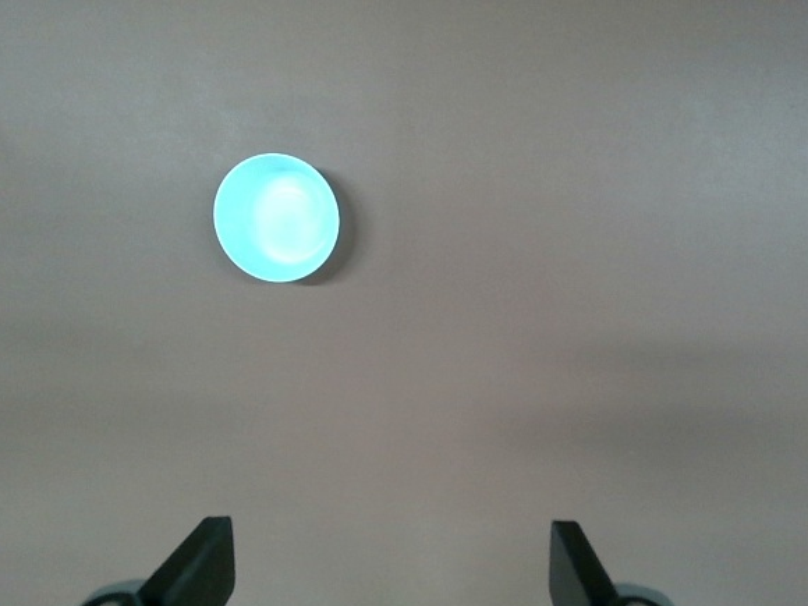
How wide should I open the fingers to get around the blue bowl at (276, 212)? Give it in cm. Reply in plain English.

roughly 12.0 centimeters

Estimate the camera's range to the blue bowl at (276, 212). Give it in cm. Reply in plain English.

Roughly 54.8 centimeters from the viewpoint.

